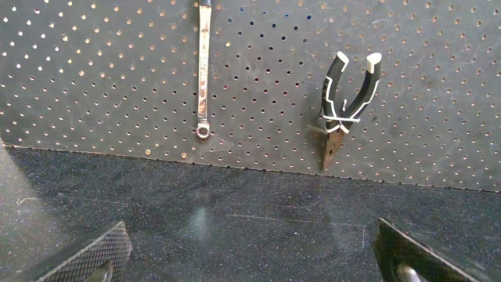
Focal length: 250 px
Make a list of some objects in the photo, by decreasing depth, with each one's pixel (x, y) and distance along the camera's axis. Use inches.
silver metal wrench: [203, 129]; 13.9 in
black perforated pegboard: [119, 77]; 12.8 in
black and white pliers: [340, 121]; 12.2 in

